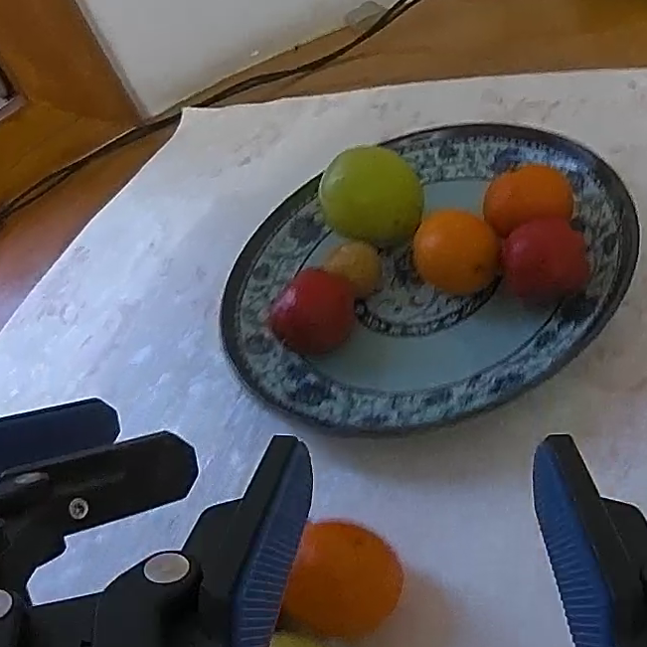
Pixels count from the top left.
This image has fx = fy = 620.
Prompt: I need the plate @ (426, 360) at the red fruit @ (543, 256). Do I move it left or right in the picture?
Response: Right

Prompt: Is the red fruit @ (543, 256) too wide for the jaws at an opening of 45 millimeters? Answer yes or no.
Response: No

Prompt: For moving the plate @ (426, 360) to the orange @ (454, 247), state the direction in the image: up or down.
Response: Up

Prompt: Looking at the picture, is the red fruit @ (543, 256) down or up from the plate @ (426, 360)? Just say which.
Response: Up

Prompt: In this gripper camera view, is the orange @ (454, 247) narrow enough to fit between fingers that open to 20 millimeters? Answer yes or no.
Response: No

